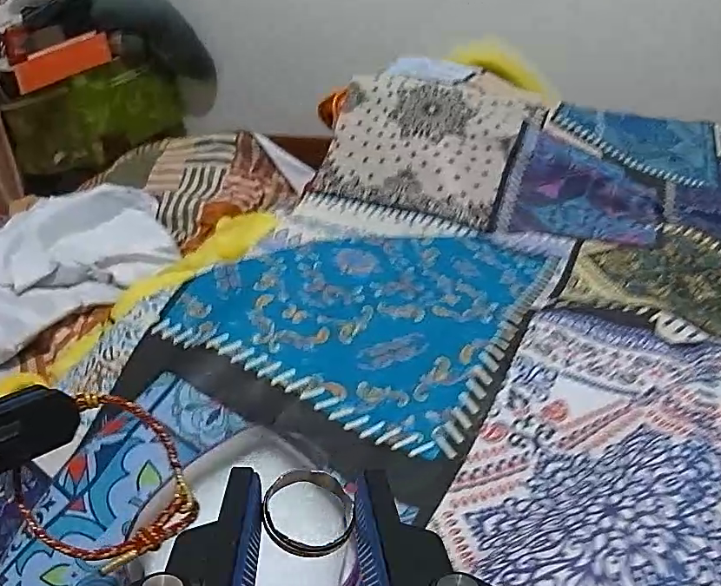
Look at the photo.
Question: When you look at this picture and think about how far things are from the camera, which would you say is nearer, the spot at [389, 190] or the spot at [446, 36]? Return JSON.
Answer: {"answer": "spot at [389, 190]"}

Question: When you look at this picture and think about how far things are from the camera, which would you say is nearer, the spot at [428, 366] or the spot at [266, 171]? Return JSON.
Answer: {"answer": "spot at [428, 366]"}

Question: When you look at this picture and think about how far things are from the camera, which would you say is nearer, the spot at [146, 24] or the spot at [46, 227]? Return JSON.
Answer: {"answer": "spot at [46, 227]"}

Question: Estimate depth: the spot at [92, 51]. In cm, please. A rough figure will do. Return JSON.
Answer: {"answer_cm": 125}

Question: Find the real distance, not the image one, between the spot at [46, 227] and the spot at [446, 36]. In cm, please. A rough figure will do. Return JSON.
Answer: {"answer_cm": 112}

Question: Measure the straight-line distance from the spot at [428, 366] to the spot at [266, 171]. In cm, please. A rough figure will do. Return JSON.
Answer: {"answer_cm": 78}

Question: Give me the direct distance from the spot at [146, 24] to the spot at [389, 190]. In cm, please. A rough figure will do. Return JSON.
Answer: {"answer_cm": 120}

